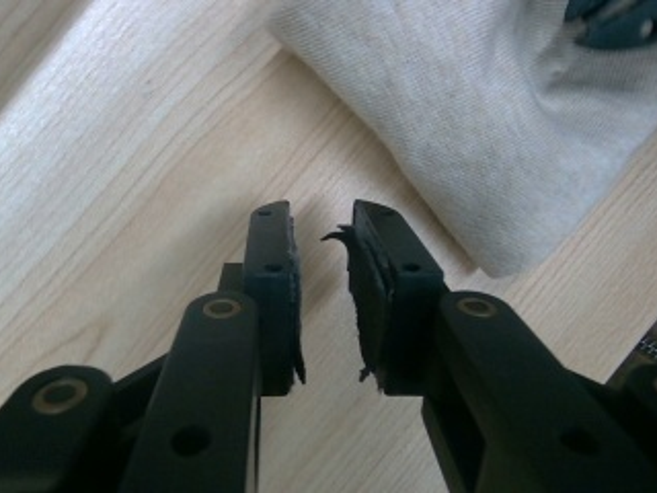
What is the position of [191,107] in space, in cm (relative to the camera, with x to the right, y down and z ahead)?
(-3.5, -3.5, 11.0)

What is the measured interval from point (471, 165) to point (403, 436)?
0.254 feet

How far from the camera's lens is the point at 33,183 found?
10.4 cm

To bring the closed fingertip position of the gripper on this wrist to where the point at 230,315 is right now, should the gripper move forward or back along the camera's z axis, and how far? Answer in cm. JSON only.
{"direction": "back", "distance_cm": 4.3}

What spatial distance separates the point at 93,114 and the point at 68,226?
29 millimetres

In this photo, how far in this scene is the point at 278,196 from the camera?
11.7 cm

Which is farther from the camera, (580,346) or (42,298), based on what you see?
(580,346)

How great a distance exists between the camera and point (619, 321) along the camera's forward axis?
0.462ft

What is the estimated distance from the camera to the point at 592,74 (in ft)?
0.38

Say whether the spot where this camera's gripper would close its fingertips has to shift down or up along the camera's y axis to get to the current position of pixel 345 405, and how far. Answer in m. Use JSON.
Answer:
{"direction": "down", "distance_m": 0.037}

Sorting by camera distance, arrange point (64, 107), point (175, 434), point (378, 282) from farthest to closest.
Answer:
point (64, 107)
point (378, 282)
point (175, 434)

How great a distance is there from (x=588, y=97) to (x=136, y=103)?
0.11m

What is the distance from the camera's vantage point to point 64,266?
107 millimetres

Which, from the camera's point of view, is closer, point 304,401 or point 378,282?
point 378,282

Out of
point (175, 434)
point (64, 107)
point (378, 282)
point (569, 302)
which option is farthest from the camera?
point (569, 302)

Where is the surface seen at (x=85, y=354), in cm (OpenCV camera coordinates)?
(-6.3, 2.8, 10.9)

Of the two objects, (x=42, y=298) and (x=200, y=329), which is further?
(x=42, y=298)

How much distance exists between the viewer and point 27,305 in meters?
0.11

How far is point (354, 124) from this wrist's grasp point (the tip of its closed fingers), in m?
0.04

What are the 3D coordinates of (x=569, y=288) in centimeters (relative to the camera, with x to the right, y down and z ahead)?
(7.0, 1.2, 13.6)

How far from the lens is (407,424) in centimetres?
12.9

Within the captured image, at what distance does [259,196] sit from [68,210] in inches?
1.89

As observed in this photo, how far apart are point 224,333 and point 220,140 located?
0.06 m

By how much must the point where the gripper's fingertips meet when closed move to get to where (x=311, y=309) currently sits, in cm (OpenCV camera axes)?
(-0.4, 0.9, 0.7)

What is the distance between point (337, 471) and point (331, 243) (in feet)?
0.21

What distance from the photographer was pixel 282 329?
79 millimetres

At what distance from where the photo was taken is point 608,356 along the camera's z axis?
5.55 inches
